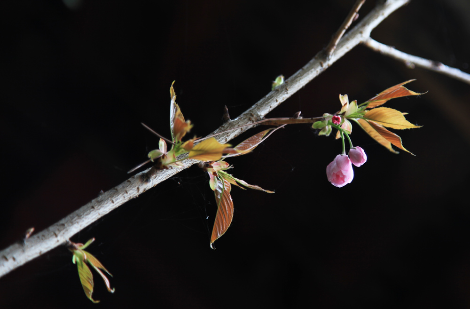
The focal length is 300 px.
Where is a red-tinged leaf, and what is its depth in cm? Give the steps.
Location: (222, 209)
Edge pixels: (213, 248), (226, 180)
Size in the image = sqrt((226 - 213)**2 + (248 - 180)**2) = 69 px
Real size ~ 4.2 cm
Distance = focal length * real size / size in the image = 300 * 4.2 / 69 = 18.3 cm
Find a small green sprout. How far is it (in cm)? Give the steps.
Location: (85, 269)
Edge pixels: (69, 240), (99, 301)
Size in the image = sqrt((99 - 69)**2 + (301 - 240)**2) = 68 px
Real size ~ 4.0 cm
Distance = focal length * real size / size in the image = 300 * 4.0 / 68 = 17.6 cm
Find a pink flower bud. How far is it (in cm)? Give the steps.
Location: (340, 171)
Edge pixels: (337, 186), (343, 154)
Size in the image = sqrt((343 - 337)**2 + (186 - 154)**2) = 33 px
Real size ~ 2.0 cm
Distance = focal length * real size / size in the image = 300 * 2.0 / 33 = 18.2 cm
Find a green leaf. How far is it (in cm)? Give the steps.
Location: (389, 118)
Edge pixels: (365, 113), (420, 127)
Size in the image = sqrt((420 - 365)**2 + (127 - 113)**2) = 57 px
Real size ~ 3.1 cm
Distance = focal length * real size / size in the image = 300 * 3.1 / 57 = 16.3 cm
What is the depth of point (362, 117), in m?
0.170
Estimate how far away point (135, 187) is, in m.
0.171
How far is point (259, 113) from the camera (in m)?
0.195
